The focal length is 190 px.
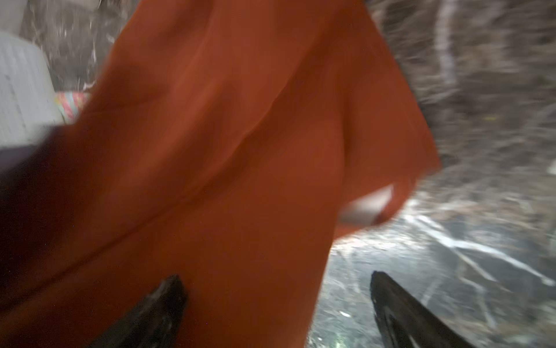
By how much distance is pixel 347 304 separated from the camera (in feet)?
0.61

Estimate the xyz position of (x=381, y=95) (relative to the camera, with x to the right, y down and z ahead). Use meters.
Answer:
(0.074, -0.051, 0.136)

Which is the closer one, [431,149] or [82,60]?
[431,149]

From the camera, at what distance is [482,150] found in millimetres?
120

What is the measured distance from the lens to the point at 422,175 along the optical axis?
137mm

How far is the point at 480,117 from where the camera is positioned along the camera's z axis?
11.7cm

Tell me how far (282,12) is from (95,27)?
319mm

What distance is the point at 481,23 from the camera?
109mm

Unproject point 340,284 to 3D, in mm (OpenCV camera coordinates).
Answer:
(61, 99, 186)

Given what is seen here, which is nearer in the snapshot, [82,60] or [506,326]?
[506,326]

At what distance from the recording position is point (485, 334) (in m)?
0.14

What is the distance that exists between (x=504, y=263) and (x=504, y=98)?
98mm

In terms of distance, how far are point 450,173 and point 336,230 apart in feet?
0.29

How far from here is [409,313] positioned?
6.9 centimetres

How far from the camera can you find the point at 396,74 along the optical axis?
0.430 ft

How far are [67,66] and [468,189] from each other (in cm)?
58.6

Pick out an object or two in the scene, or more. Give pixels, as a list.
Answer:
- rust-orange skirt (240,150)
